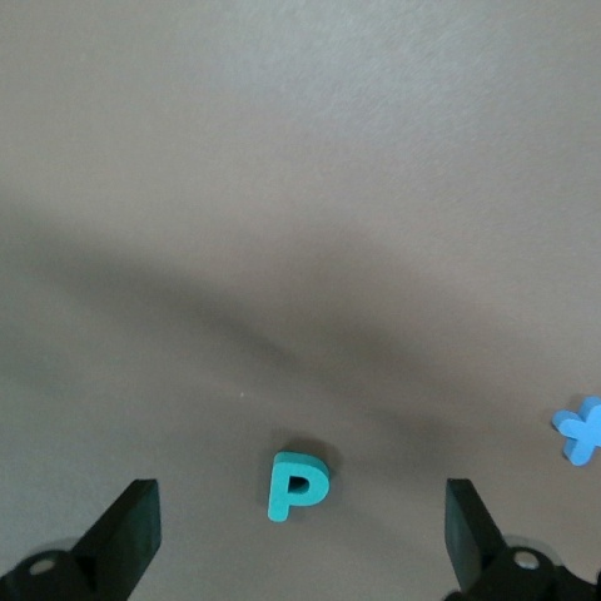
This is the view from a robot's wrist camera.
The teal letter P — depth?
8.4 inches
